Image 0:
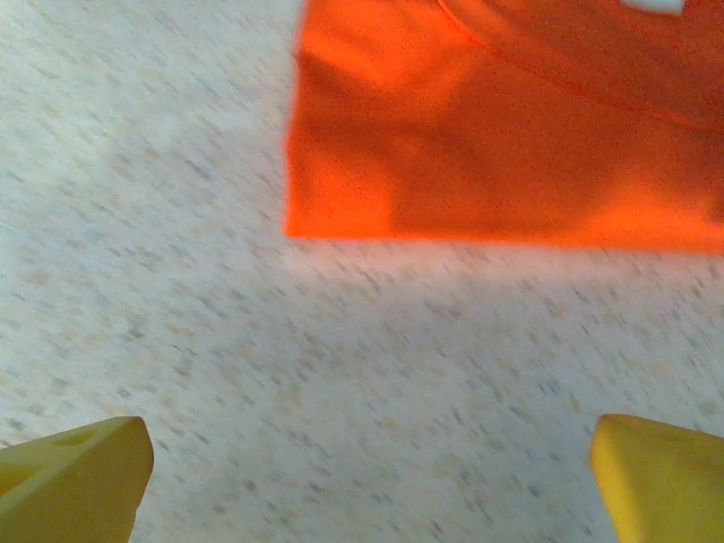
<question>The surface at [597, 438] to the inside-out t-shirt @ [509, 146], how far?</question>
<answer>From the surface at [597, 438] to the inside-out t-shirt @ [509, 146] it is 112 millimeters.</answer>
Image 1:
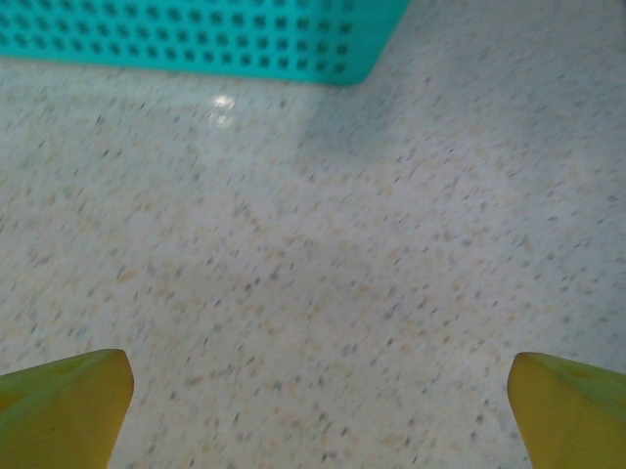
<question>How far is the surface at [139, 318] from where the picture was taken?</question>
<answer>As far as I can tell, the surface at [139, 318] is 160 millimeters from the camera.</answer>
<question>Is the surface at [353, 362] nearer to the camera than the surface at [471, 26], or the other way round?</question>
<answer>The nearer to the camera, of the surface at [471, 26] and the surface at [353, 362], is the surface at [353, 362].</answer>
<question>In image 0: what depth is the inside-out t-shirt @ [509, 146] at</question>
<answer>The z-distance from the camera to the inside-out t-shirt @ [509, 146] is 167 millimeters.</answer>
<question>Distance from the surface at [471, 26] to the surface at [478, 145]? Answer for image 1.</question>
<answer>The surface at [471, 26] lies at a distance from the surface at [478, 145] of about 116 millimeters.</answer>
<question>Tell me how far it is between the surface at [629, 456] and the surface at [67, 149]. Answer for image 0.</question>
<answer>The Euclidean distance from the surface at [629, 456] to the surface at [67, 149] measures 221 millimeters.</answer>
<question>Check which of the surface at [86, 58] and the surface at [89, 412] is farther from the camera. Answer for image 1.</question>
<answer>Seen from the camera, of the surface at [86, 58] and the surface at [89, 412] the further one is the surface at [86, 58].</answer>
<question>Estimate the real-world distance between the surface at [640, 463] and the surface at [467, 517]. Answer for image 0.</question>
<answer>Measured in 3D, the distance from the surface at [640, 463] to the surface at [467, 517] is 68 millimeters.</answer>
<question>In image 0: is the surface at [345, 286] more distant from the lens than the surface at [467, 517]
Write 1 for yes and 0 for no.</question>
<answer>1</answer>
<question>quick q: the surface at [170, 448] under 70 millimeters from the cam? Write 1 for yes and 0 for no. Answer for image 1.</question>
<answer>0</answer>
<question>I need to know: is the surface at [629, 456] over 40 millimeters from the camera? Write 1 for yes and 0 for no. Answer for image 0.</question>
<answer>1</answer>
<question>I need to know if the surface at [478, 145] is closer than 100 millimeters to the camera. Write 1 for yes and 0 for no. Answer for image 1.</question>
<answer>0</answer>
